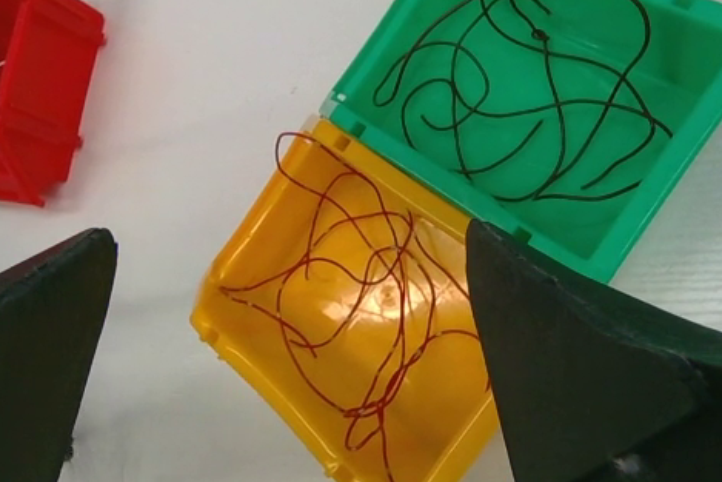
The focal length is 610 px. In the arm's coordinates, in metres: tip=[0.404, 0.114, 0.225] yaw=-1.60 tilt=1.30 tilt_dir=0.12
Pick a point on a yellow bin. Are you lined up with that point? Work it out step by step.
Yellow bin: pixel (314, 362)
Where the gripper would land if lowered straight down: (475, 327)
Gap right in the image: about -0.080 m
Gap up in the image: about -0.015 m
Image right, in the arm's axes = (cos(yaw), sin(yaw)) = (cos(-1.60), sin(-1.60)) = (-0.029, -1.000)
Image up, in the arm's axes = (-sin(yaw), cos(yaw)) = (1.000, -0.029)
Move = gap right * image right + gap up * image up = -0.080 * (-0.029, -1.000) + (-0.015) * (1.000, -0.029) = (-0.013, 0.080) m
Goal = tip + move = (0.404, 0.114) + (-0.013, 0.080) = (0.391, 0.194) m
Length of the move = sqrt((-0.013)^2 + 0.080^2) = 0.081 m
Lined up (within 0.02 m)? 0.081 >= 0.02, so no
